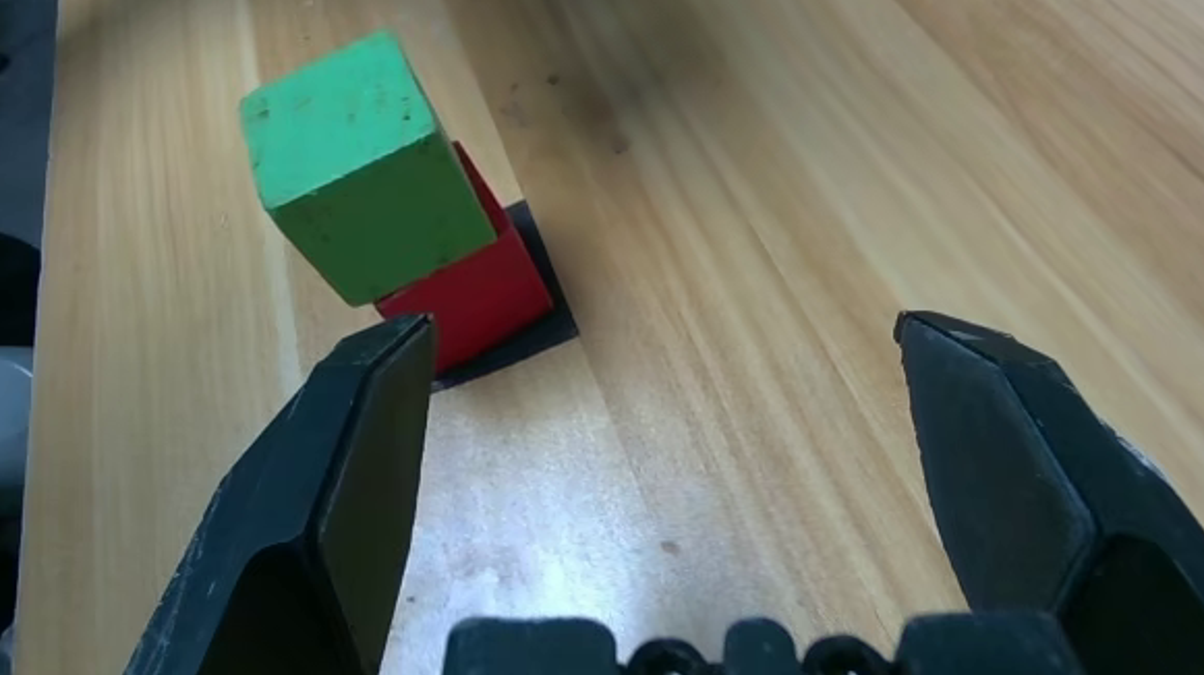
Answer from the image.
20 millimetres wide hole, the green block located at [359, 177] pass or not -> No
